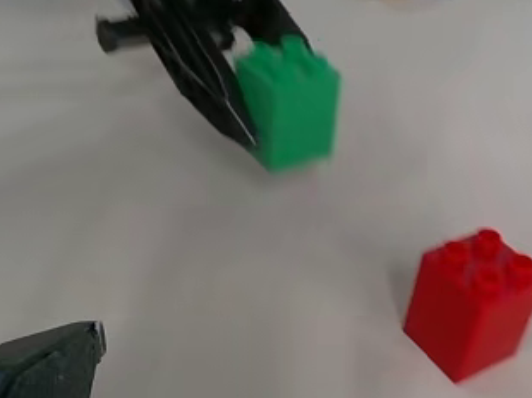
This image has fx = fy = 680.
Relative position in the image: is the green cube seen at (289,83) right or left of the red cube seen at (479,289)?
Left
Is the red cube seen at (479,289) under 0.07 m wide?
Yep
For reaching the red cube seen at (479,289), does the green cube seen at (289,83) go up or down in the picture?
Down
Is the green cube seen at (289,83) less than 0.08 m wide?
Yep
